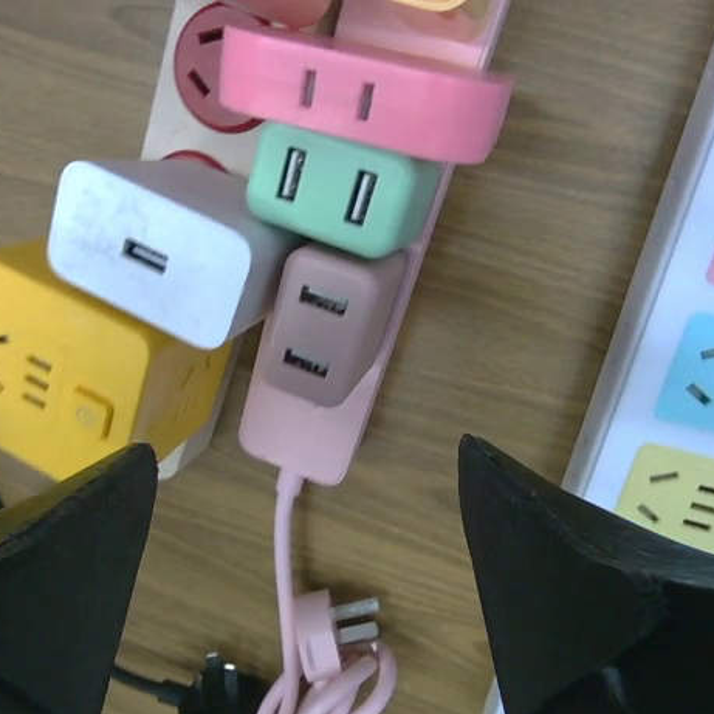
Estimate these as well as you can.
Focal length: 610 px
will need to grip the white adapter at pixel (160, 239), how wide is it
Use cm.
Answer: That'd be about 5.8cm.
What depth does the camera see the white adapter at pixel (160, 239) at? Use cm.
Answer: Its depth is about 14.6cm.
